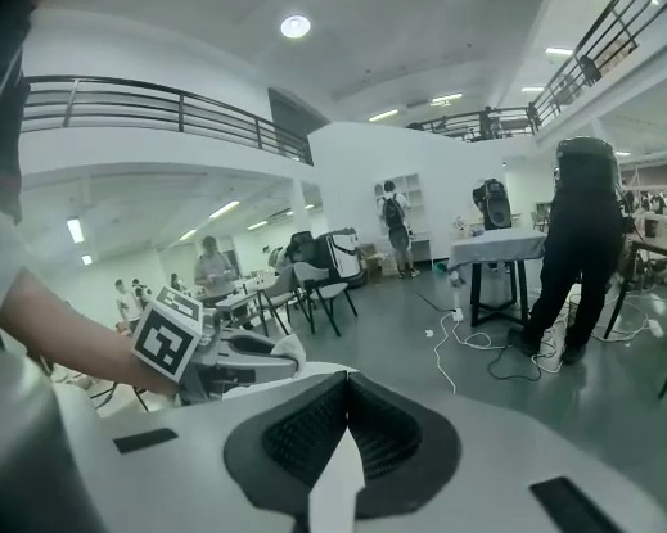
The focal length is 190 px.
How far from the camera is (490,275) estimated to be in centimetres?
290.3

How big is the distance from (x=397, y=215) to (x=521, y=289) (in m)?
2.653

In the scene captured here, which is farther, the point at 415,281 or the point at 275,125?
the point at 275,125

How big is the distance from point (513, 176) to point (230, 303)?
867.6 cm

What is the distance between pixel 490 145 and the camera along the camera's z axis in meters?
4.274

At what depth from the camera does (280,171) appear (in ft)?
13.627

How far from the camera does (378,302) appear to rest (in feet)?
10.169

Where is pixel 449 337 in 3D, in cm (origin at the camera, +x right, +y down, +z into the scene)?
(113.1, 69.2, 165.1)

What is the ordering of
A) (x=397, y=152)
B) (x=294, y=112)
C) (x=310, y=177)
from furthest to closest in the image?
1. (x=294, y=112)
2. (x=310, y=177)
3. (x=397, y=152)

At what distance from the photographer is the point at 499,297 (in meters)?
2.089

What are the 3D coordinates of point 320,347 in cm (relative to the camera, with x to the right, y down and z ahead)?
(-16.1, 97.2, 222.1)

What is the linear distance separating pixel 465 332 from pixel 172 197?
18.956 ft

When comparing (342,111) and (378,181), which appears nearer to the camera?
(378,181)

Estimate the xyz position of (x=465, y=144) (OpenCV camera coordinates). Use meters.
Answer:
(3.062, -2.914, 3.575)

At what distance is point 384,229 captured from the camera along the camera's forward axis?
453.2cm

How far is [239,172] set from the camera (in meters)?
3.433

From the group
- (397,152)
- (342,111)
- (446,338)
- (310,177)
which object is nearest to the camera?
(446,338)

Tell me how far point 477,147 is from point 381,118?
5926 millimetres

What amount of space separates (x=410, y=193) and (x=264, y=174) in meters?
3.265

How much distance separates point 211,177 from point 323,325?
3729 mm

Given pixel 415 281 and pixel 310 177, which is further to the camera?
pixel 310 177

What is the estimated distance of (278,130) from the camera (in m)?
4.709

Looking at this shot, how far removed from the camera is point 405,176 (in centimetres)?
406.1
